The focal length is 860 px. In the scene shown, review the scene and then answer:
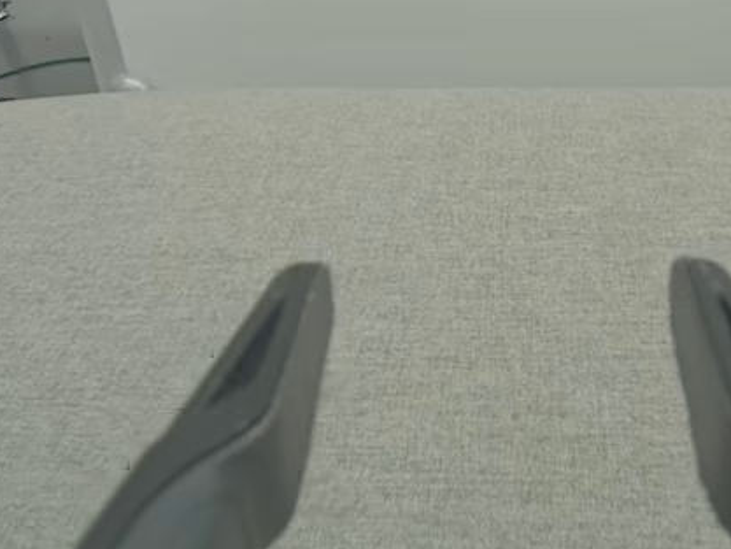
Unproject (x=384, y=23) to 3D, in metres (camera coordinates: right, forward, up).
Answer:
(0.015, 0.630, 0.188)

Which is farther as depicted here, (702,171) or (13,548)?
(702,171)

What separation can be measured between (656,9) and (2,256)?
45.7 cm

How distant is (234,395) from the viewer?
0.084 m

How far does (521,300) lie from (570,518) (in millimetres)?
79

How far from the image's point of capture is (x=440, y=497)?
0.213 m

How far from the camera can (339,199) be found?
0.321 m

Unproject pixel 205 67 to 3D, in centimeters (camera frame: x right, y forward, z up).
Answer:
(-12.6, 69.2, 16.7)

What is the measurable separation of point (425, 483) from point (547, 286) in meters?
0.082

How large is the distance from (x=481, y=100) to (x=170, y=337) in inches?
7.62

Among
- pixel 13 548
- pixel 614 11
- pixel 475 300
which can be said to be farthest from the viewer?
pixel 614 11

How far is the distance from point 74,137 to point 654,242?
261mm

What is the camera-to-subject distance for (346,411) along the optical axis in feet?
0.781

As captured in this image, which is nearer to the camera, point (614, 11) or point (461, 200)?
point (461, 200)

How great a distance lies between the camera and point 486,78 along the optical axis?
2.096ft

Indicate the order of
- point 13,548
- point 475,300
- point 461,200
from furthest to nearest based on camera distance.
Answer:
point 461,200, point 475,300, point 13,548

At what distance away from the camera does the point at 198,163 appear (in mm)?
359

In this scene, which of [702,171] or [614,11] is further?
[614,11]

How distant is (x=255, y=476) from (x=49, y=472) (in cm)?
17.6

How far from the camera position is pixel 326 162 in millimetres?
346

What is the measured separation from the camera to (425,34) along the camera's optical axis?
0.628 metres

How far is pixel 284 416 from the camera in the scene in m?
0.083

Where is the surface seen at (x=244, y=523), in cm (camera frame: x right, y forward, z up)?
(-1.1, 7.9, -2.2)
